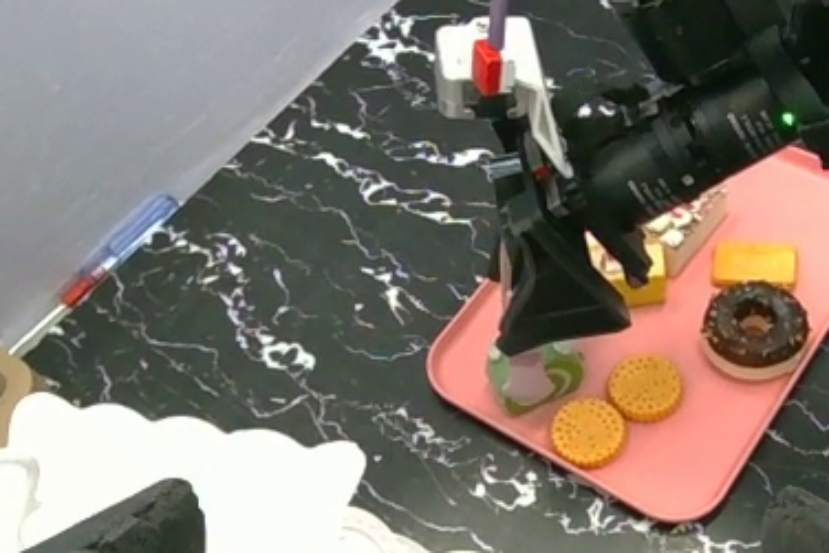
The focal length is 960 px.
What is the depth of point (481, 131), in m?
0.773
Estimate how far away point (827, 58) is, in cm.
41.2
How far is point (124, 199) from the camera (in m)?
0.760
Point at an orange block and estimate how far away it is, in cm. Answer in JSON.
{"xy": [755, 263], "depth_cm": 65.8}
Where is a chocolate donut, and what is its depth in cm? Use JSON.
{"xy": [750, 322], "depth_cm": 62.3}
